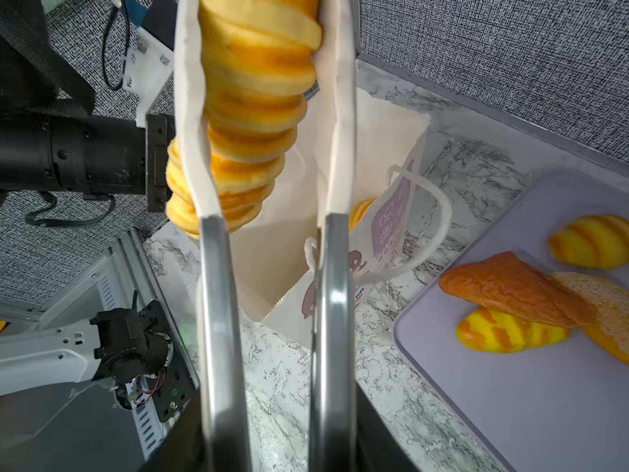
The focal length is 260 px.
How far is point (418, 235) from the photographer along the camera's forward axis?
47.9cm

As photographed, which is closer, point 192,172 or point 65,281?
point 192,172

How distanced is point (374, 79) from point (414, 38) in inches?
4.17

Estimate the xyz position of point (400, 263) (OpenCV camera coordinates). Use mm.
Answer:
(139, 42, 466)

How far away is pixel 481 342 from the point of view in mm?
374

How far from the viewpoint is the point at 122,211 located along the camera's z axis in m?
0.574

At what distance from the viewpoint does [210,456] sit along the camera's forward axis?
60 mm

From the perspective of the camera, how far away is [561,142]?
0.518 metres

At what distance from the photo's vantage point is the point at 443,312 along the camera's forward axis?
0.422 meters

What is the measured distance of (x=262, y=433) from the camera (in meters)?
0.396

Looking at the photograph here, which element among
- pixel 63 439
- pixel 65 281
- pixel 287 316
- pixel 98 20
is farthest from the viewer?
pixel 65 281

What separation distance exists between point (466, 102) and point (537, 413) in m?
0.509

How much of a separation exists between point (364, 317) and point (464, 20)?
0.539 metres

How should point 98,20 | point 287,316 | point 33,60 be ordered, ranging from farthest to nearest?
point 98,20 → point 287,316 → point 33,60

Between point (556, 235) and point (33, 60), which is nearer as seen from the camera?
point (33, 60)

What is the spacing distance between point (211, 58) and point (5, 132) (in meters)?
0.163

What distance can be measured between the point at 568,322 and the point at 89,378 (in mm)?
596

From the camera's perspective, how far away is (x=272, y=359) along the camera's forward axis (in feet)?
1.432

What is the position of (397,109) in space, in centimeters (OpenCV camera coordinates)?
(7.2, -10.6, 24.5)

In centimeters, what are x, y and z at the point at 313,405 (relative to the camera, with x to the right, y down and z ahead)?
(-0.1, 3.9, 6.6)

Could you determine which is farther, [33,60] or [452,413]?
[452,413]

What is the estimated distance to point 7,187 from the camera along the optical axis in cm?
15.0

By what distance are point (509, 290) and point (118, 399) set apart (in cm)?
63.7
